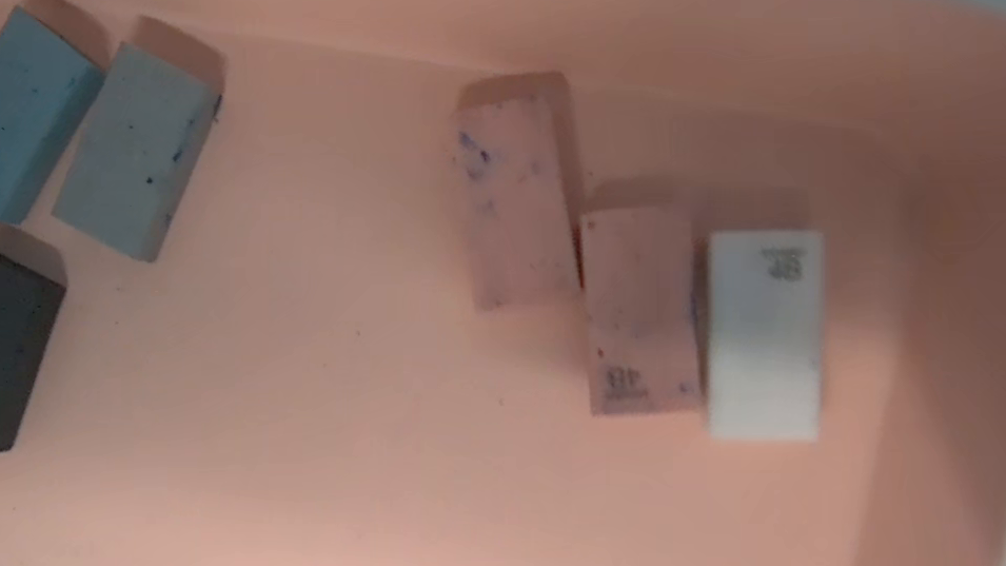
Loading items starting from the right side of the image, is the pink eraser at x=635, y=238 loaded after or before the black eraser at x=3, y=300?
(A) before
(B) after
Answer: A
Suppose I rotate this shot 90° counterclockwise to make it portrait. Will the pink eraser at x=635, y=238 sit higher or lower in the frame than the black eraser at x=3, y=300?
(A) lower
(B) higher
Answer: B
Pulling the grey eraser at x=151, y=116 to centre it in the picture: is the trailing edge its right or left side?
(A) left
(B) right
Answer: A
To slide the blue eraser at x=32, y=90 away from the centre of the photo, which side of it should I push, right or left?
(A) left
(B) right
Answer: B
